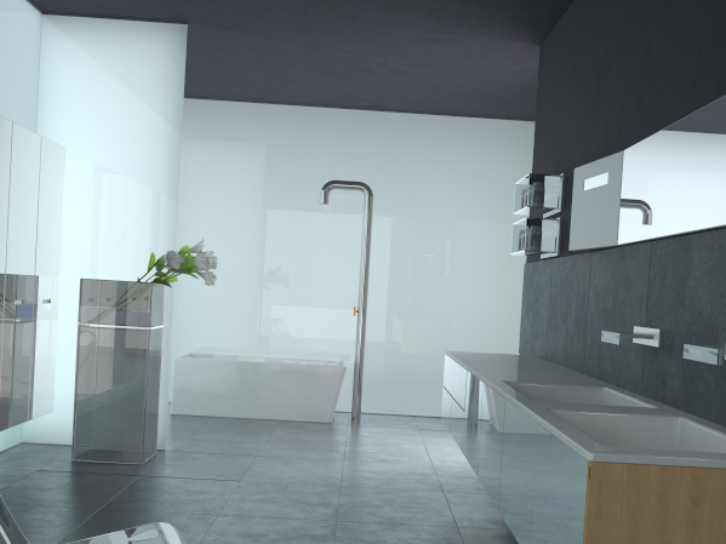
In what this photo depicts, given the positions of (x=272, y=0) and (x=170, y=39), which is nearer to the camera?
(x=272, y=0)

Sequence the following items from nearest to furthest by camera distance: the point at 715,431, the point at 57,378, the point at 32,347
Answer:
the point at 715,431
the point at 32,347
the point at 57,378

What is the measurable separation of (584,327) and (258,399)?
20.1 feet

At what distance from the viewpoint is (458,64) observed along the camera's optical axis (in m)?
10.6

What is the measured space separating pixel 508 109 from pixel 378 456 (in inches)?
194

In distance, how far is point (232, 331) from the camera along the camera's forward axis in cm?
1341

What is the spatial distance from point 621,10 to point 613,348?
2062mm

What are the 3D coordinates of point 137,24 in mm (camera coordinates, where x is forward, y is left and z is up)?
(9637, 1969, 2158)

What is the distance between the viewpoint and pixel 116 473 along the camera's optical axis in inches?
329

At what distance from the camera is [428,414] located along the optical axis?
13394 mm

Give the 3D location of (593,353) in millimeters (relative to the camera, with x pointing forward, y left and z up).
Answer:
(6483, -1404, -494)

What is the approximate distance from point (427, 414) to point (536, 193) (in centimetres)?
592

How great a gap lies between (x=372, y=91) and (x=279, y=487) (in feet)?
18.4

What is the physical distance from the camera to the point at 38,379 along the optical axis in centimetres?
863

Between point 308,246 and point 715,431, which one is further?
point 308,246

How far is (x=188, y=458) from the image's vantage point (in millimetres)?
9226

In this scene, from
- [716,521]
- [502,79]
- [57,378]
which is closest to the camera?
[716,521]

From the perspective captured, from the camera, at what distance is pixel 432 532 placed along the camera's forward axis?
6.83 m

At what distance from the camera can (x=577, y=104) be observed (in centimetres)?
766

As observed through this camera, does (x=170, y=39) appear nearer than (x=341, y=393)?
Yes

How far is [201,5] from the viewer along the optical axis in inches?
355

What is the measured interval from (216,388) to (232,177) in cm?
278

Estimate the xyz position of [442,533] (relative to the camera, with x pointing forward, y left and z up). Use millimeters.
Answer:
(6804, -513, -1680)
